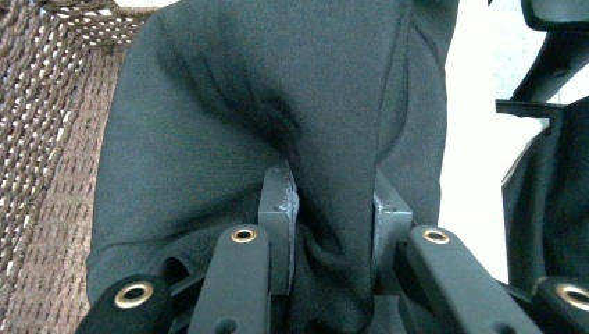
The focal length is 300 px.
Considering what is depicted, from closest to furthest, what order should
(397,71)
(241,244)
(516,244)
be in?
(241,244)
(397,71)
(516,244)

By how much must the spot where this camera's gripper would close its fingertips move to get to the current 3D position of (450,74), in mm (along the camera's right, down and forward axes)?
(169, -114, 230)

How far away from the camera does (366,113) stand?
8.1cm

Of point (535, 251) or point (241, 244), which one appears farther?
point (535, 251)

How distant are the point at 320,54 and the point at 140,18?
1.170ft

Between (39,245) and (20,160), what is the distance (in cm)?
9.5

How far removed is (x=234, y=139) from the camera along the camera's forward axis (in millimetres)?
110

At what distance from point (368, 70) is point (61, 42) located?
41.8cm

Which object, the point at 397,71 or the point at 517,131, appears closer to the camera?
the point at 397,71

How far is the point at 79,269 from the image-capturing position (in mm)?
320

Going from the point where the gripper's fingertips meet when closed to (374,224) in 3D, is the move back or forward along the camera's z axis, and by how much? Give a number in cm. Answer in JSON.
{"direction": "back", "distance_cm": 3.2}

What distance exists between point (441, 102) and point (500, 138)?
13.30 inches

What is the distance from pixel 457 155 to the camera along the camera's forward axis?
31.8 centimetres

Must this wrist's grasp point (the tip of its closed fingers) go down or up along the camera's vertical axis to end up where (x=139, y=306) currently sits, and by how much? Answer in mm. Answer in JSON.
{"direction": "down", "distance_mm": 17}

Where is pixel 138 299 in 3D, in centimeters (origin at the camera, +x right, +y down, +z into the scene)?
(-2.9, 2.4, 5.5)

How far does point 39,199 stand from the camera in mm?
343

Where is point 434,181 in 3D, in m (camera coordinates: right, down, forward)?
(0.053, 0.006, 0.115)

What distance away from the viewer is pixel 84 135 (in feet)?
1.190

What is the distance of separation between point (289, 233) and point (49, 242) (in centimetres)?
37.7

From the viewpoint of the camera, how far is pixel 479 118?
0.326 metres

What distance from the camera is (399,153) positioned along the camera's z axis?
112mm

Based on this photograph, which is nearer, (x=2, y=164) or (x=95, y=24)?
(x=2, y=164)

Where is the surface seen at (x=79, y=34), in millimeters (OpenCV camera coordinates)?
(-265, -164, 369)

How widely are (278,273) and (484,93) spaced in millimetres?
351

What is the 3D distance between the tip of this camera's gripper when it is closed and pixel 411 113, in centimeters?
4.6

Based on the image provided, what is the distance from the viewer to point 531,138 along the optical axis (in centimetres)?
39.2

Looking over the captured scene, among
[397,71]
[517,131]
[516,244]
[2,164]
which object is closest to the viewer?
[397,71]
